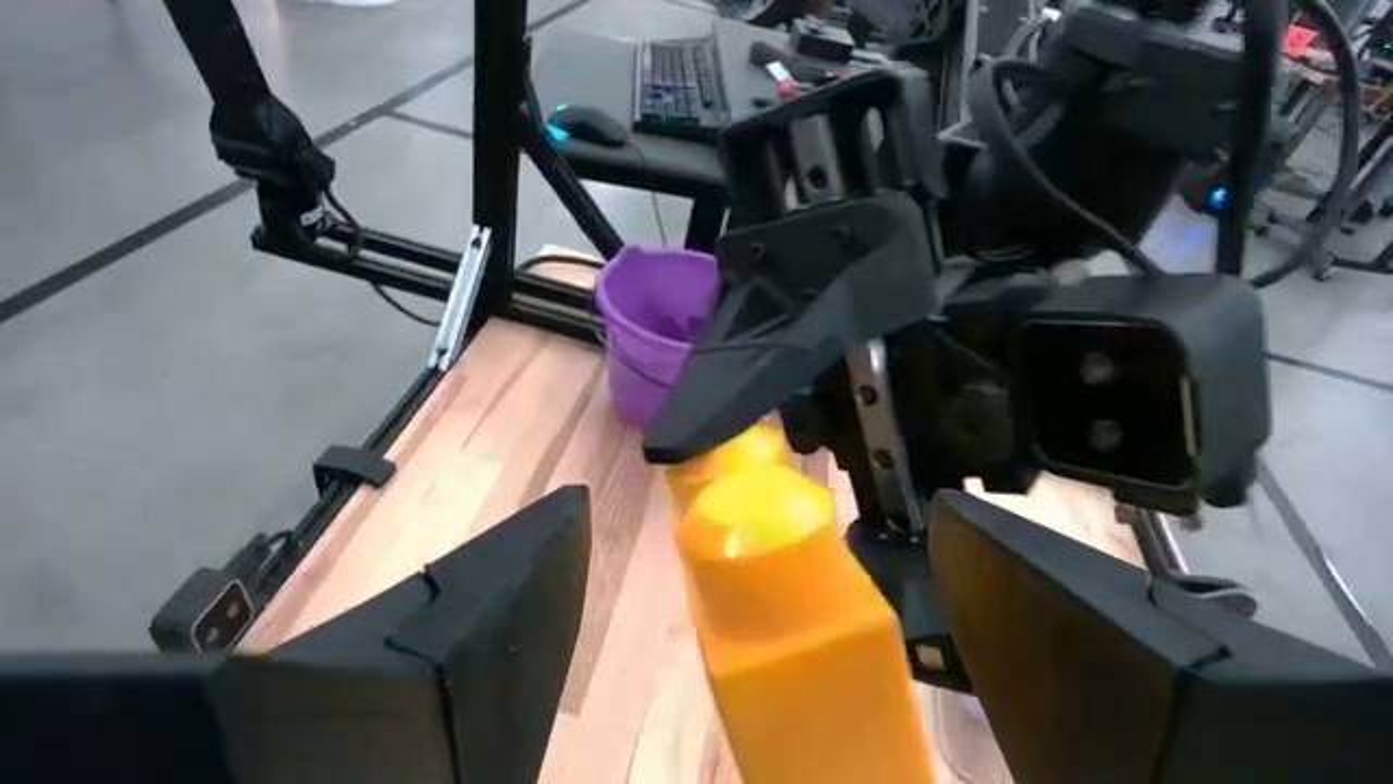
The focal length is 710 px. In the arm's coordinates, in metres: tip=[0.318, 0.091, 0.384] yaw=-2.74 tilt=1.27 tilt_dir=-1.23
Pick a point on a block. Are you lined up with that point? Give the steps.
Block: at (795, 610)
Going straight down, the gripper lands at: (761, 534)
Gap right in the image ≈ 0.007 m
Gap up in the image ≈ -0.009 m
Image right, in the arm's axes = (cos(yaw), sin(yaw)) = (cos(-2.74), sin(-2.74)) = (-0.920, -0.391)
Image up, in the arm's axes = (-sin(yaw), cos(yaw)) = (0.391, -0.920)
Move = gap right × image right + gap up × image up = 0.007 × (-0.920, -0.391) + (-0.009) × (0.391, -0.920) = (-0.010, 0.006) m
Target = tip + move = (0.318, 0.091) + (-0.010, 0.006) = (0.308, 0.097) m
Length of the move = √((-0.010)² + 0.006²) = 0.012 m
Lined up (within 0.02 m)? 0.012 < 0.02, so yes
